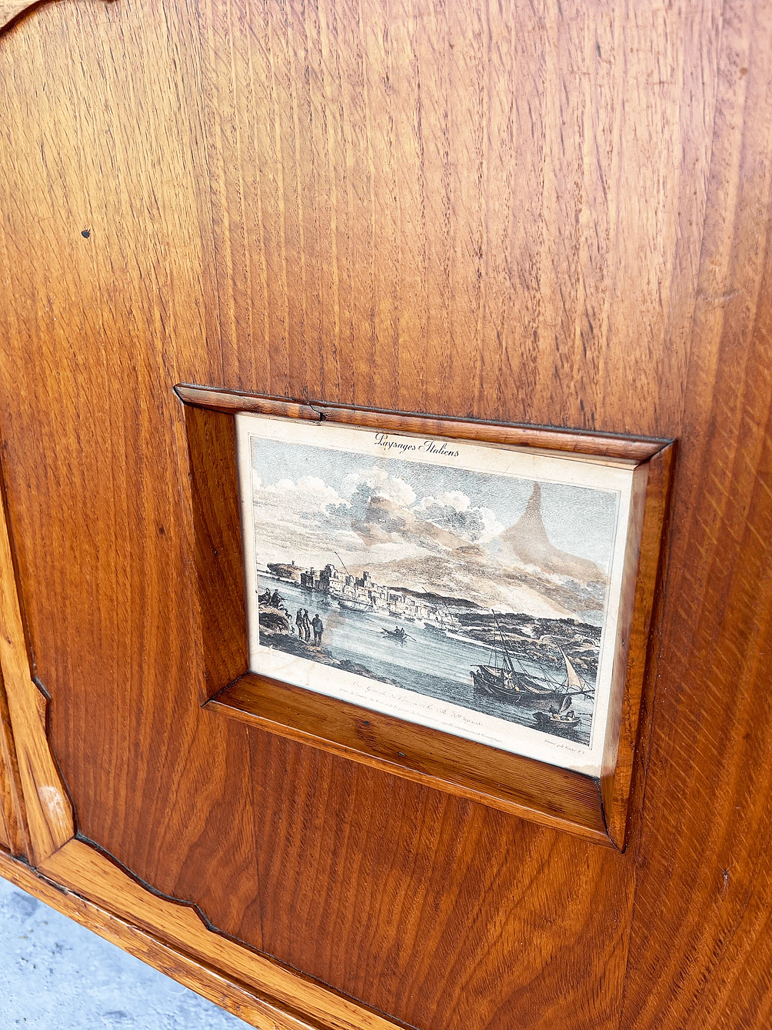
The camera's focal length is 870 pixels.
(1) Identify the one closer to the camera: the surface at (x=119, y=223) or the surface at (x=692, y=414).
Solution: the surface at (x=692, y=414)
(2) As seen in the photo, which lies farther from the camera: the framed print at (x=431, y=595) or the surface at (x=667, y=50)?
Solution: the framed print at (x=431, y=595)
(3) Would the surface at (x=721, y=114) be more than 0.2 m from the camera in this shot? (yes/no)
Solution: yes
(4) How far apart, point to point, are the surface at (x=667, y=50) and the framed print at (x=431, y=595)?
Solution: 0.20 m
